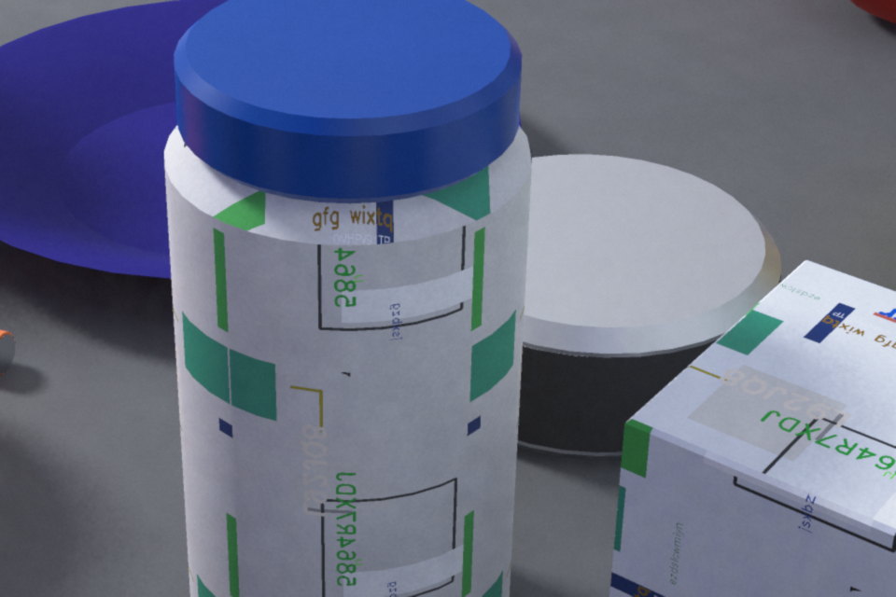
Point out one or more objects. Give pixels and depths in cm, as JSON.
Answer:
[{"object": "jar", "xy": [348, 297], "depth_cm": 31.9}]

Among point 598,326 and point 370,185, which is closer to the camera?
point 370,185

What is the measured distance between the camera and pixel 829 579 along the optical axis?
1.017ft

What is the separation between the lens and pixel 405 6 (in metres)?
0.343

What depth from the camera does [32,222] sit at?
500 mm

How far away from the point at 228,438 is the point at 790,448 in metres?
0.096

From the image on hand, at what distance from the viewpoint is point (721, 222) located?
46.3cm

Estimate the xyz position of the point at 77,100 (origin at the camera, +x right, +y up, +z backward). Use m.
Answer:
(-0.104, 0.056, -0.564)

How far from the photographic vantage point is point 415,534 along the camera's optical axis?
1.145 feet

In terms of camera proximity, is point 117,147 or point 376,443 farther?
point 117,147

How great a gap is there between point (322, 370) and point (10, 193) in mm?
212

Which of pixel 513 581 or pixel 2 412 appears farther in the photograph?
pixel 2 412

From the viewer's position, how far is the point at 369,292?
1.048ft

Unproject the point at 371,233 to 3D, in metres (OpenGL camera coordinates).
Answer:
(-0.012, 0.010, -0.315)

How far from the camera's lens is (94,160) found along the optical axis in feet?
1.787

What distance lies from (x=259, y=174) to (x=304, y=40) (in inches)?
1.15

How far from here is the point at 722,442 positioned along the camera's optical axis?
1.038 ft

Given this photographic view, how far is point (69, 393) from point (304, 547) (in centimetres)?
13.0
